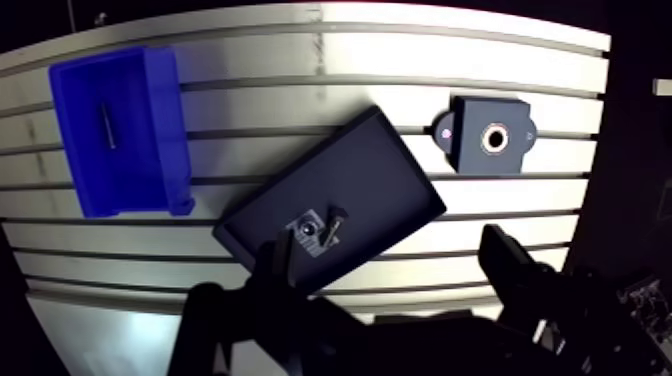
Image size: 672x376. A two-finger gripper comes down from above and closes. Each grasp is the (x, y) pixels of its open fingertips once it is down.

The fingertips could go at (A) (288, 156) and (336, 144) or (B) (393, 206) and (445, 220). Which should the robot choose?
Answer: B

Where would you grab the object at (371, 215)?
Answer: [[295, 133], [328, 167]]

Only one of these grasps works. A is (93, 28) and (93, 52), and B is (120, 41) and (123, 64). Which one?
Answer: B

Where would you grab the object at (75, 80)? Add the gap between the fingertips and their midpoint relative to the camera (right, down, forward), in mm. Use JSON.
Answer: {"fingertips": [[146, 135], [193, 121]], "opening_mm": 49, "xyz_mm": [-135, -56, 318]}

